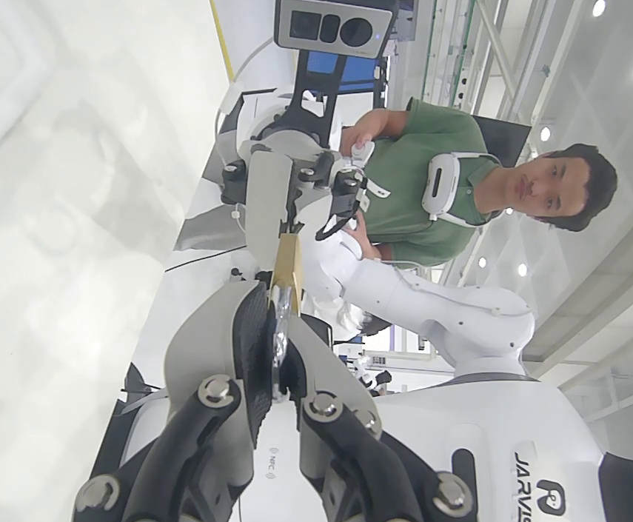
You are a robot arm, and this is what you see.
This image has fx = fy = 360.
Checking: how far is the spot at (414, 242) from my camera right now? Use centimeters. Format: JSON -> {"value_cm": 115.0}
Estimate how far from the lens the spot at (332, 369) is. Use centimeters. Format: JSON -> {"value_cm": 10.0}
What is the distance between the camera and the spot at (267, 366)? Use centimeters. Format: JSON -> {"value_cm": 10.7}
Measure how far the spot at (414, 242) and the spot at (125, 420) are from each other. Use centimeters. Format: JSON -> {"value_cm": 94.1}
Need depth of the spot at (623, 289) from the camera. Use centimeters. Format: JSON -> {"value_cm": 366.5}
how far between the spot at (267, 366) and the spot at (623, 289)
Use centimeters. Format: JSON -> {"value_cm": 466.5}
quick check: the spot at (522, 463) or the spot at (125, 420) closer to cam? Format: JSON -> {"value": "spot at (522, 463)"}
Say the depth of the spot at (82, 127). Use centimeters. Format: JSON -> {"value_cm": 37.7}
